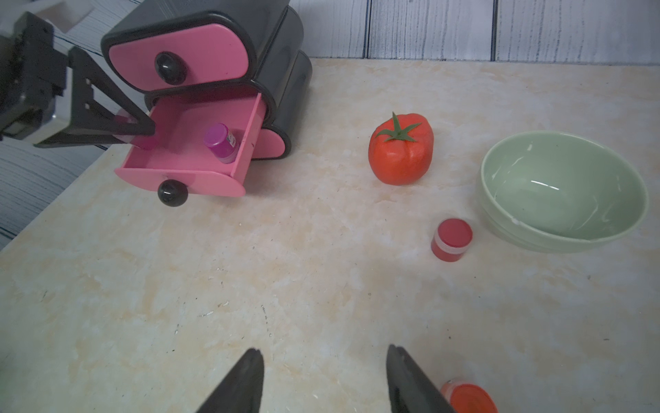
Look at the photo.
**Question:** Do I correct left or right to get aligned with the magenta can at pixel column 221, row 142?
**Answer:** left

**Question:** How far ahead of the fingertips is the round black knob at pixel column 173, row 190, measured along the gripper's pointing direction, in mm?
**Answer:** 187 mm

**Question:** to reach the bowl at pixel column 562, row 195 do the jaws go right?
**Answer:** yes

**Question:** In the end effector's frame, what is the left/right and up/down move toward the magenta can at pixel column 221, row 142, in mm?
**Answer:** left by 122 mm / up by 42 mm

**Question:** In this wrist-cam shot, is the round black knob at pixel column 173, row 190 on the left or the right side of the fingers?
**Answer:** left

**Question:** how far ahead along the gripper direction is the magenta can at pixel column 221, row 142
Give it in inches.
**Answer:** 8.3 in

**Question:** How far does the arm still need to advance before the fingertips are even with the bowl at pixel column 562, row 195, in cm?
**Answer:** 15.5 cm

